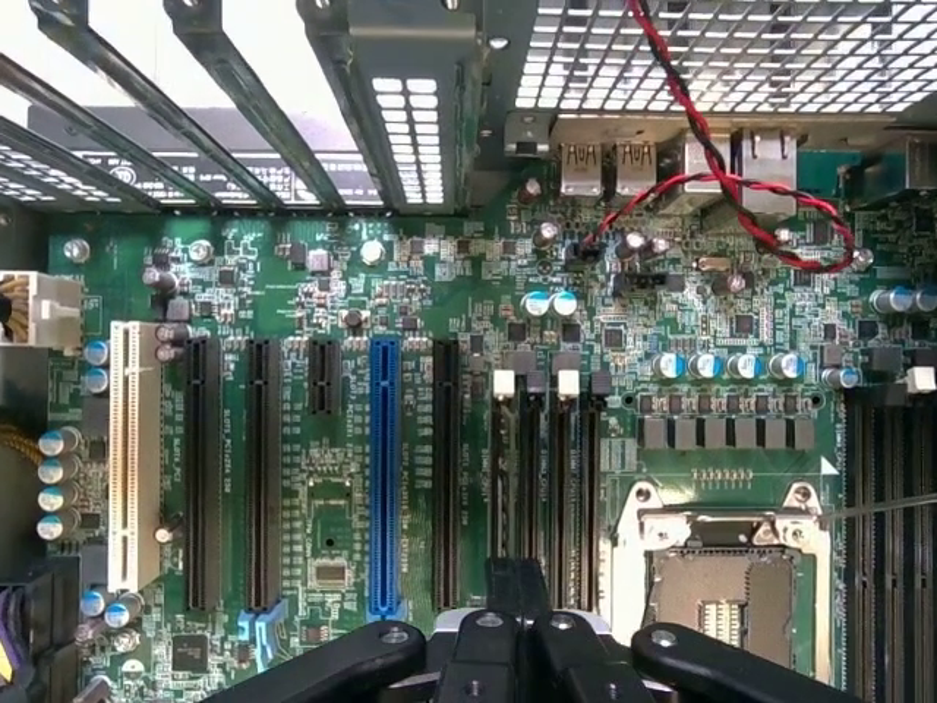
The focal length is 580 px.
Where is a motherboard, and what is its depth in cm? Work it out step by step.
Location: (327, 413)
Opposite edges: (62, 443), (845, 423)
Size in pixels = √((845 - 62)² + (443 - 423)²) = 783 px
Real size ≈ 26.8 cm
Distance from the camera = focal length × real size / size in pixels = 580 × 26.8 / 783 = 19.9 cm
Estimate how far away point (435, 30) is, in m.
0.090
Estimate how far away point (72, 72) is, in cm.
10.5
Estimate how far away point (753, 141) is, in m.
0.171
